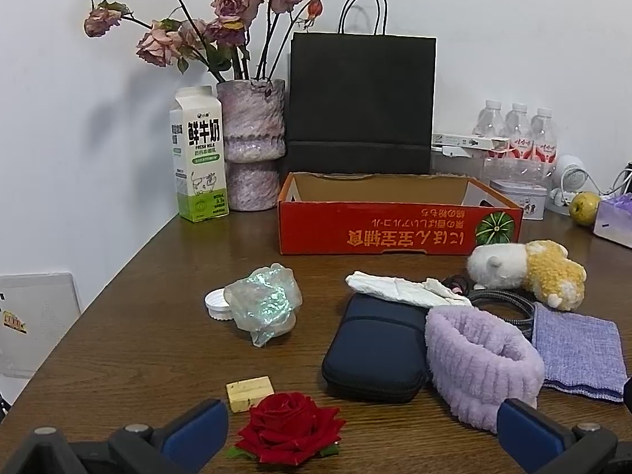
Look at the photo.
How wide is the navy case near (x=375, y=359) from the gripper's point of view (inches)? 3
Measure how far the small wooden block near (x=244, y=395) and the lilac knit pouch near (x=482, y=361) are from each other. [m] 0.16
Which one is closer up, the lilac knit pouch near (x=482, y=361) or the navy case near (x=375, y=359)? lilac knit pouch
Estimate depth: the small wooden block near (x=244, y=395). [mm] 271
